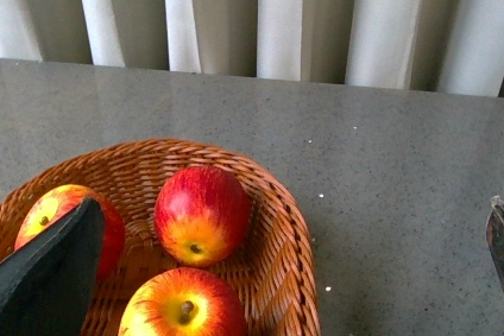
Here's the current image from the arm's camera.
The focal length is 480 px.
Move the jaws to point at the red apple seen at (183, 322): how far each way (inches)? 1.7 in to the left / 6.1 in down.
Teleop check — nudging the hand 2 in forward, would it still be short of the red apple seen at (183, 322)? Return a boolean. True
Gripper vs the wicker basket seen at (270, 272) in the camera picture: move up or move down to point straight at it? Down.
the depth at the wicker basket seen at (270, 272) (inches)? Approximately 13.3 in.
